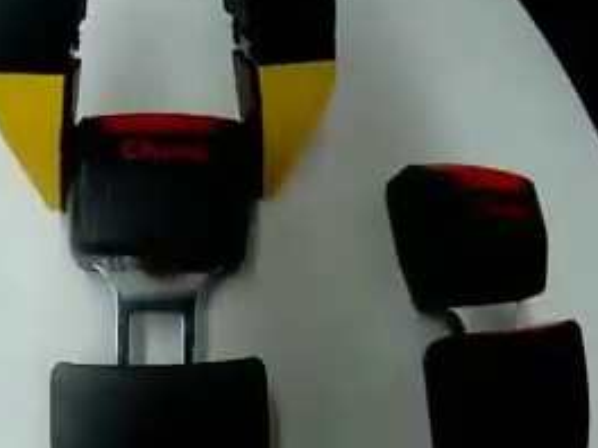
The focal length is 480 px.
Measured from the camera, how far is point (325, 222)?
0.157 meters

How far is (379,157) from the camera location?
0.175 metres

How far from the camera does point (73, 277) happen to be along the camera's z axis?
12.7 cm

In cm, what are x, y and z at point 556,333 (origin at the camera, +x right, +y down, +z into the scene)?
(8.1, 2.8, 13.0)

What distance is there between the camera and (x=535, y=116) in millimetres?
218

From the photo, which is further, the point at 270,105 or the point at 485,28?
the point at 485,28

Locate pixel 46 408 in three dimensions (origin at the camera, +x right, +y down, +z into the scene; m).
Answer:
(-0.067, 0.050, 0.110)

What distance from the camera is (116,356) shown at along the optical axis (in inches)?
4.78

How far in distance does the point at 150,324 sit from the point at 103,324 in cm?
1.4

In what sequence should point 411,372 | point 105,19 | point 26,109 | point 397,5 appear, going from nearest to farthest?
point 26,109, point 411,372, point 105,19, point 397,5

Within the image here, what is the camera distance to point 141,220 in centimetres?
11.4

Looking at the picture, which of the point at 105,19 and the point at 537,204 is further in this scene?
the point at 105,19

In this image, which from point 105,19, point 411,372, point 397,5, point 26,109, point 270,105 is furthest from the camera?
point 397,5

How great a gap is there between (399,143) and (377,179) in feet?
0.071

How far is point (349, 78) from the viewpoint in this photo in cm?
18.8

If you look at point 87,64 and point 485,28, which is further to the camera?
point 485,28

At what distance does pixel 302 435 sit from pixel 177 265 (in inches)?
2.36

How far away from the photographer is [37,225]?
13.1 cm

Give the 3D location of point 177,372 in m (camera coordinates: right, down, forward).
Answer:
(-0.025, 0.031, 0.094)

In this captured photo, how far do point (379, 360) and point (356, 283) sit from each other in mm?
25

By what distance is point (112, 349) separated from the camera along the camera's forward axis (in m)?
0.122

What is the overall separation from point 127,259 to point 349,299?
70 millimetres

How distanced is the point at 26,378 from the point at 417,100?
0.178 metres
